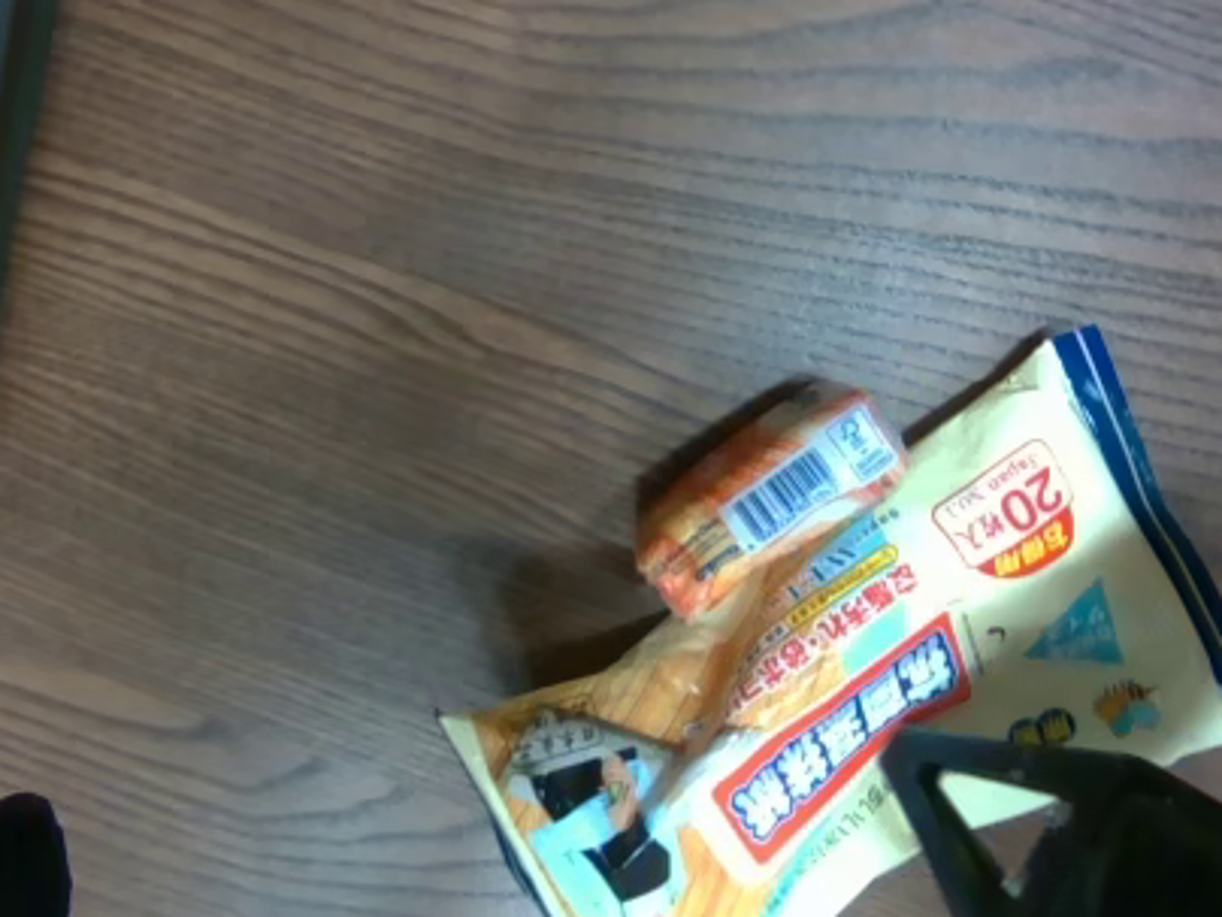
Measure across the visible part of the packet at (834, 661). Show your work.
Real size ≈ 21.4 cm
Opposite edges: (500, 833), (1157, 496)
Size in pixels = √((1157 − 500)² + (833 − 496)²) = 738 px
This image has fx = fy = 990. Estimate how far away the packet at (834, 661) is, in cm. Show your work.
Distance = focal length × real size / size in pixels = 990 × 21.4 / 738 = 28.7 cm
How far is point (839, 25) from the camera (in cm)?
28.0
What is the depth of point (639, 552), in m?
0.27
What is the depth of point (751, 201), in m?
0.29
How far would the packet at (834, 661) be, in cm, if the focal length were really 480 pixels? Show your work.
Distance = focal length × real size / size in pixels = 480 × 21.4 / 738 = 13.9 cm
